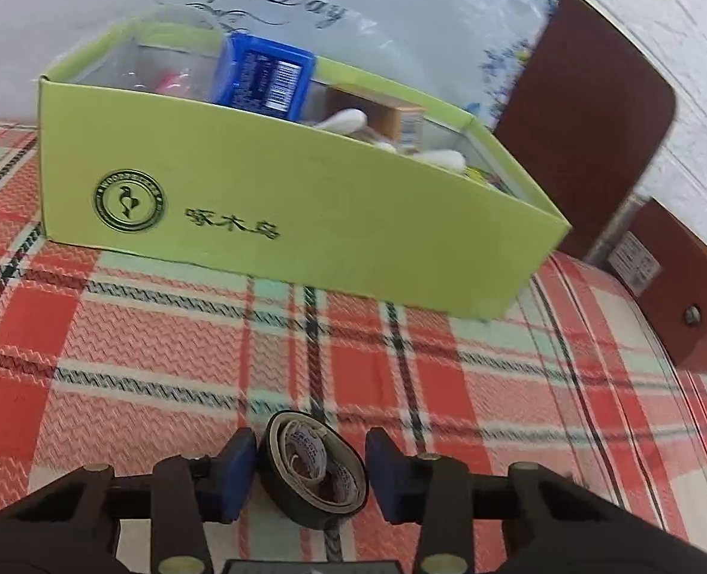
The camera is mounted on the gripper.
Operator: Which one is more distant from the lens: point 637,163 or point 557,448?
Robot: point 637,163
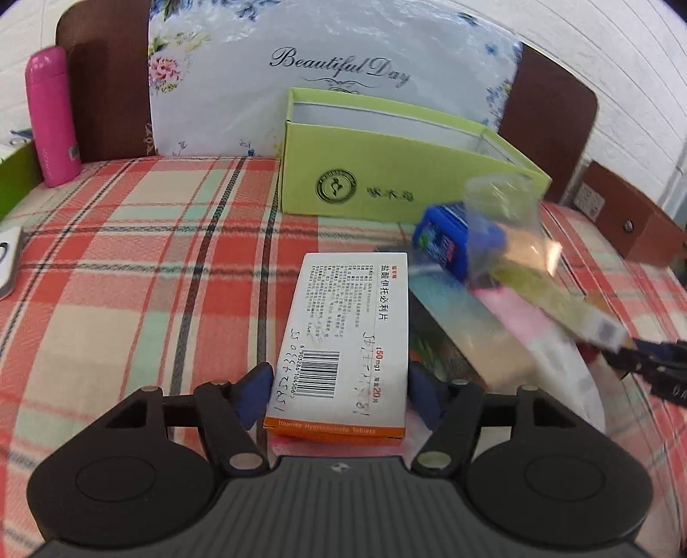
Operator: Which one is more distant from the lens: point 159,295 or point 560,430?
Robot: point 159,295
